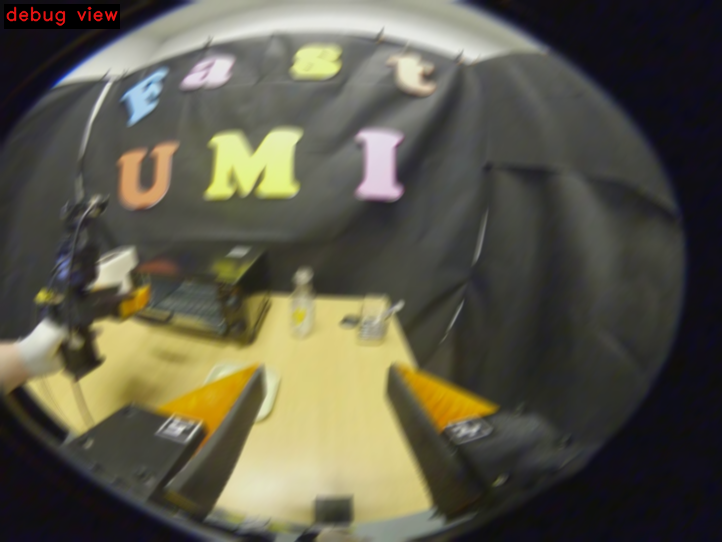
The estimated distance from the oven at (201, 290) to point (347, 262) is 517 mm.
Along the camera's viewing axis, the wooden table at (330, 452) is 286 mm out.
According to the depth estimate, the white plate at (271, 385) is 415 mm from the camera.
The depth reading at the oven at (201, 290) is 633 mm.
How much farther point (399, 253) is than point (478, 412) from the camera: 805 mm.
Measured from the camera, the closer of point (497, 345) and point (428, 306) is point (497, 345).
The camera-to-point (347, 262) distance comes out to 881 mm.
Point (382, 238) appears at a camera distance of 868 mm.
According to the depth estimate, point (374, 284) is 915 mm from the camera.
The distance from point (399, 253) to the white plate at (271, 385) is 665 mm.
